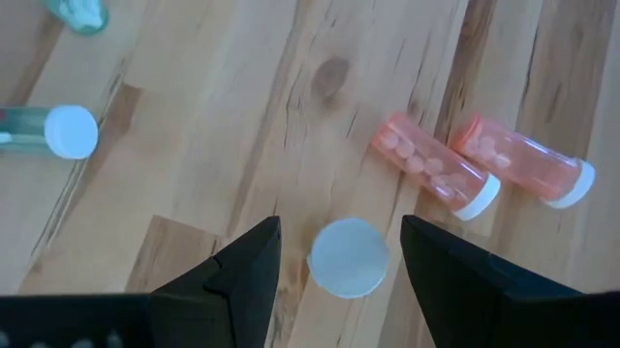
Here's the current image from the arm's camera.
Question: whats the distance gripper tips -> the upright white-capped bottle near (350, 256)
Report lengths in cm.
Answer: 1.0

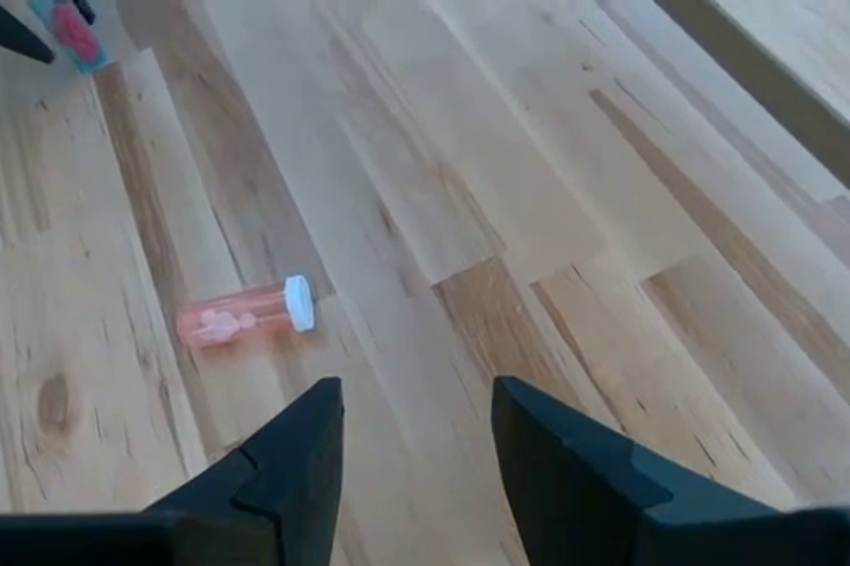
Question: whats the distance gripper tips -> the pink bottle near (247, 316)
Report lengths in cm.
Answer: 18.5

